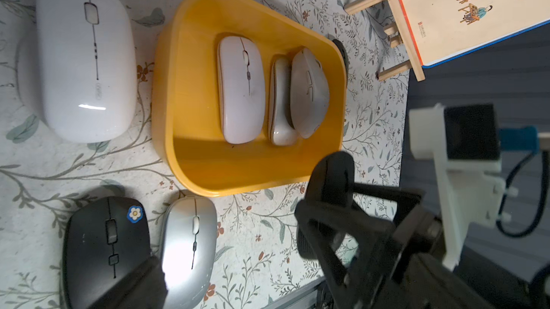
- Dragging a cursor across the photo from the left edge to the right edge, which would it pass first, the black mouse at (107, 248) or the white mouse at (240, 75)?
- the black mouse
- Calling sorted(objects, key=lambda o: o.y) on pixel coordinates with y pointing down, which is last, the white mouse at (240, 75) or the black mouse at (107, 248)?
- the black mouse
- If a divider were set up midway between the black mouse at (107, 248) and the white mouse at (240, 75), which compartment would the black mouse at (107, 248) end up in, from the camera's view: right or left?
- left
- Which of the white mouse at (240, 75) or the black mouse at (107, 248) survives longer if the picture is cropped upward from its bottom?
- the white mouse
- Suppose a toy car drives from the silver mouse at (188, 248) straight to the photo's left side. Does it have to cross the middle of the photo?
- no
